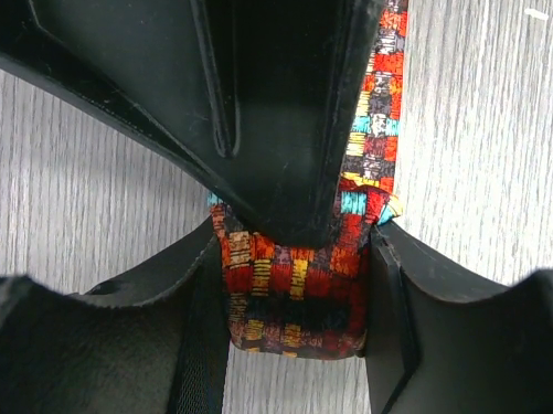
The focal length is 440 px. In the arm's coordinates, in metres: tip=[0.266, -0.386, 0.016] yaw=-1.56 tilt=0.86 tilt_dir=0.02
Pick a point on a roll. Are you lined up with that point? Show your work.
Roll: at (294, 310)
Spot straight below the gripper: (301, 205)
Gap right in the image: about -0.001 m
Gap up in the image: about -0.020 m
Image right, in the arm's axes = (cos(yaw), sin(yaw)) = (cos(-1.56), sin(-1.56)) = (0.011, -1.000)
Image up, in the arm's axes = (-sin(yaw), cos(yaw)) = (1.000, 0.011)
Move = gap right * image right + gap up * image up = -0.001 * (0.011, -1.000) + (-0.020) * (1.000, 0.011) = (-0.020, 0.001) m
Target = tip + move = (0.266, -0.386) + (-0.020, 0.001) = (0.246, -0.385) m
Distance to move = sqrt((-0.020)^2 + 0.001^2) = 0.02002 m
Lined up (within 0.02 m)? 0.02002 >= 0.02, so no
